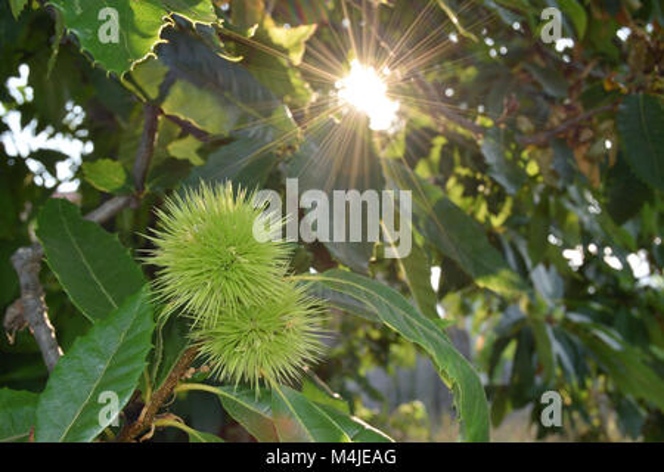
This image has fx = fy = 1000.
The distance from the camera to the spot at pixel <257, 309> is 472 millimetres.
The spiky green husk at <213, 254> has a depth from the camera of 464 millimetres.
Seen from the camera, of the thin twig at <36, 303> and the green leaf at <422, 338> the further one is the thin twig.
The spot at pixel <89, 37> is at a depth of 474 millimetres.
From where the picture was taken, the spot at pixel <236, 292> is about 462 millimetres away.
The spot at pixel <257, 363> appears at a camera distance of 475 millimetres.
